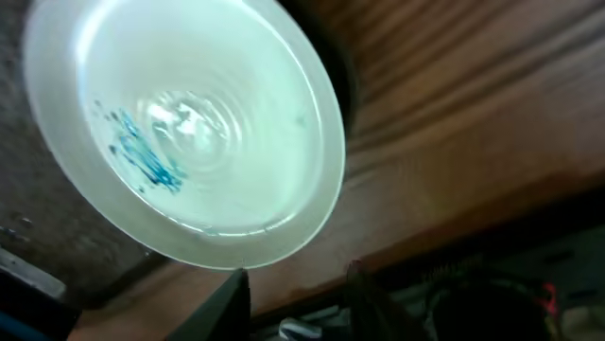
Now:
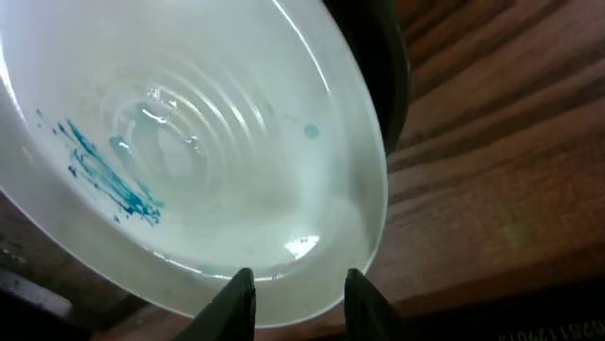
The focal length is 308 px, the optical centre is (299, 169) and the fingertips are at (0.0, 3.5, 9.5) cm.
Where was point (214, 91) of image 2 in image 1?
[238, 93]
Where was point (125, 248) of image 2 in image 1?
[145, 214]
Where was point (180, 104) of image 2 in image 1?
[212, 101]
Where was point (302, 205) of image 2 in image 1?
[290, 175]
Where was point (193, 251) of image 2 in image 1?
[202, 216]
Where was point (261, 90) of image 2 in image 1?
[269, 91]
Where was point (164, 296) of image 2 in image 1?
[178, 253]
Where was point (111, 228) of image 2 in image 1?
[135, 197]
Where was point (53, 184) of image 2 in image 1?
[94, 160]
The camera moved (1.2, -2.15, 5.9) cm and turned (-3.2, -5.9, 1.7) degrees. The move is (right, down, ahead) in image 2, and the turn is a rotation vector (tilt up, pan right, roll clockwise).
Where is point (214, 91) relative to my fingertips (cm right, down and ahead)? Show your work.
Same point in image 1: (238, 93)
Lens distortion: small
With the camera's turn undone = (238, 93) rotated by (3.2, 5.9, -1.7) degrees = (267, 77)
Shift in x = 267 - 214 = 53 px
Pixels from centre = 267 - 299 = -32 px
Depth = (focal length * move right - pixels from centre * move ahead) / shift = (308 * 1.2 - (-32) * 5.9) / 53 = (369.6 - (-188.8)) / 53 = 558.4 / 53 = 10.5 cm
Right of the camera = (x - centre x) * depth / focal length = (214 - 299) * 10.5 / 308 = -2.9 cm
Down from the camera = (y - centre y) * depth / focal length = (91 - 169) * 10.5 / 308 = -2.7 cm
Offset = (right, down, depth) - fingertips = (-2.9, -2.7, 10.5) - (0.0, 3.5, 9.5) = (-2.9, -6.2, 1.0) cm
Would the fingertips close on that exact spot? no
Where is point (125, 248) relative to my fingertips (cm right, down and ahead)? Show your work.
Same point in image 1: (145, 214)
Lens distortion: small
With the camera's turn undone = (145, 214) rotated by (3.2, 5.9, -1.7) degrees = (185, 199)
Shift in x = 185 - 125 = 60 px
Pixels from centre = 185 - 299 = -114 px
Depth = (focal length * move right - pixels from centre * move ahead) / shift = (308 * 1.2 - (-114) * 5.9) / 60 = (369.6 - (-672.6)) / 60 = 1042.2 / 60 = 17.4 cm
Right of the camera = (x - centre x) * depth / focal length = (125 - 299) * 17.4 / 308 = -9.8 cm
Down from the camera = (y - centre y) * depth / focal length = (248 - 169) * 17.4 / 308 = 4.5 cm
Offset = (right, down, depth) - fingertips = (-9.8, 4.5, 17.4) - (0.0, 3.5, 9.5) = (-9.8, 1.0, 7.9) cm
Would the fingertips close on that exact spot? no
